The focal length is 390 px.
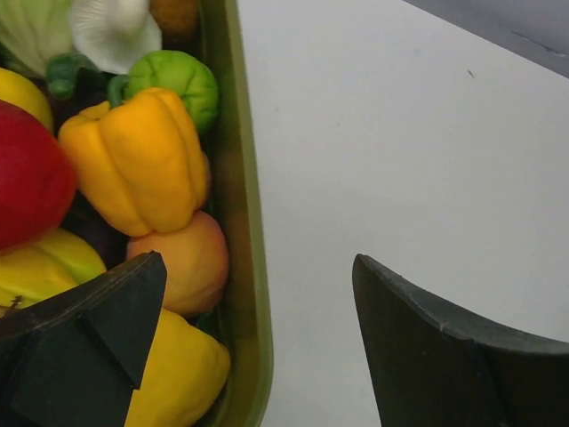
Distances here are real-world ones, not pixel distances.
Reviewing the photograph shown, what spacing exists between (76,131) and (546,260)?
53.6 centimetres

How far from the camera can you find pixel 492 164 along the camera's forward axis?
50.9cm

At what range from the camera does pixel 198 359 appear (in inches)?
8.86

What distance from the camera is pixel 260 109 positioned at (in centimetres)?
43.5

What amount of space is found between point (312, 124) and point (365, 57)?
0.422 ft

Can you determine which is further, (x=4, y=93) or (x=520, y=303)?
(x=520, y=303)

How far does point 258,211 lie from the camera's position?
8.85 inches

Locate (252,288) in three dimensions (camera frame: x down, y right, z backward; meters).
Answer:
(0.042, -0.019, -0.216)

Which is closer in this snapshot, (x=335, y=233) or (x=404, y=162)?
(x=335, y=233)

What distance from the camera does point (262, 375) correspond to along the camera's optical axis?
200mm

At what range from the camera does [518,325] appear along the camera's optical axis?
1.494 feet

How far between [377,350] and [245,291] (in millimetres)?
121

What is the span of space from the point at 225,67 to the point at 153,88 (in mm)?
54

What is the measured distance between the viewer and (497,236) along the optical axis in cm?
48.0

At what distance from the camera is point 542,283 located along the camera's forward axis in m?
0.481

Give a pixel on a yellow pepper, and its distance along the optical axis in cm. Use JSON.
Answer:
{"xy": [138, 156], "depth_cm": 19.7}

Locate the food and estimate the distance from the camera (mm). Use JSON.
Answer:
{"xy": [20, 178], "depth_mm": 158}

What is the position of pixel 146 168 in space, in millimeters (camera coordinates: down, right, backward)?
(-24, -73, -201)

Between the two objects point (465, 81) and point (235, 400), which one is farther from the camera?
point (465, 81)
